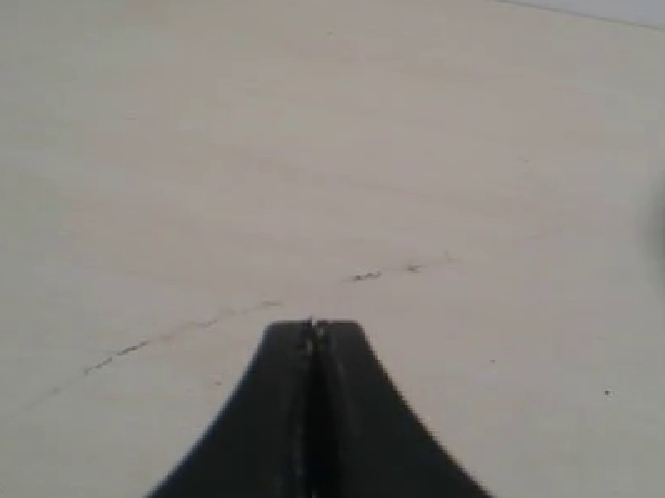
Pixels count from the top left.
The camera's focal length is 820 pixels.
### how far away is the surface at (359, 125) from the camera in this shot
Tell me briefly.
Looks like 48.8 centimeters.

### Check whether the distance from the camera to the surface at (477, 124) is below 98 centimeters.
yes

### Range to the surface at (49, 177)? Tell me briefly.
It's roughly 40.9 centimeters from the lens.

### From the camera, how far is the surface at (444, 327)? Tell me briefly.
The camera is 37.4 centimeters from the surface at (444, 327).

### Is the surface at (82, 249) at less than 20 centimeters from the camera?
no

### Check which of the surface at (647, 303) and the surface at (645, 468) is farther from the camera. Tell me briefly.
That's the surface at (647, 303).

